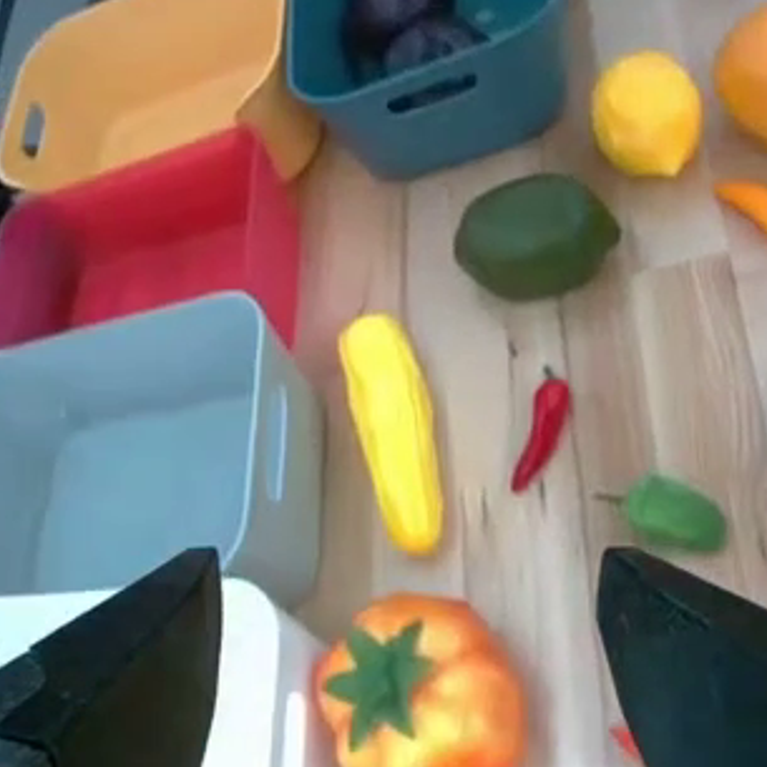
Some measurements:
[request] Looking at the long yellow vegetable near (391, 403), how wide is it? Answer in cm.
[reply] 3.2 centimetres.
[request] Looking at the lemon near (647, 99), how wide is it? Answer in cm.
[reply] 4.7 centimetres.
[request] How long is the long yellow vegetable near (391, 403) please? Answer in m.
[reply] 0.117 metres.
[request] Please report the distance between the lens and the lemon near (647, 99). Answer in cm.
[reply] 37.5 centimetres.
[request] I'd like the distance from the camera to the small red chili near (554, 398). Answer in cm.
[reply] 36.7 centimetres.
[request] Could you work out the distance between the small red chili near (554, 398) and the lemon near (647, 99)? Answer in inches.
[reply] 5.8 inches.
